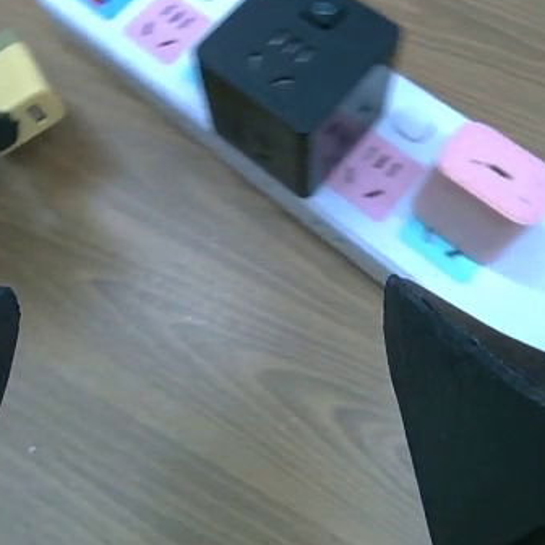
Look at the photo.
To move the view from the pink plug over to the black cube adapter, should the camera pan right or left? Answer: left
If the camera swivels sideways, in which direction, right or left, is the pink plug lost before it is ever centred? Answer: left
